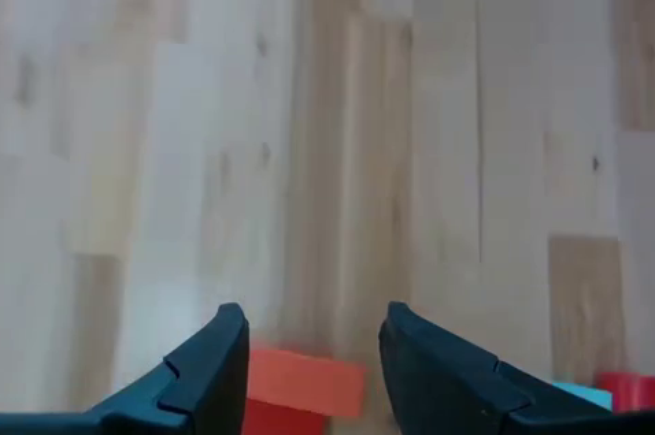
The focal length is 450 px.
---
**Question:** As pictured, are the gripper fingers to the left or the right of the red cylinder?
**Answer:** left

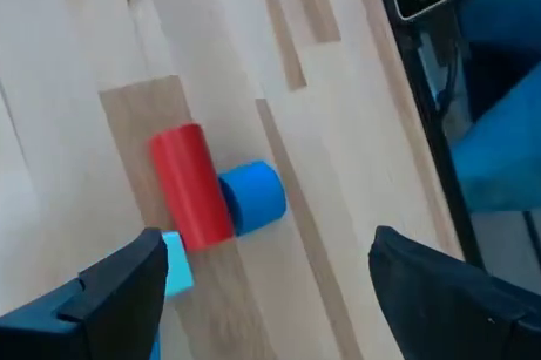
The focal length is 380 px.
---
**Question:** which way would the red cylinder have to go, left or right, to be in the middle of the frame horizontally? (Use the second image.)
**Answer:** right

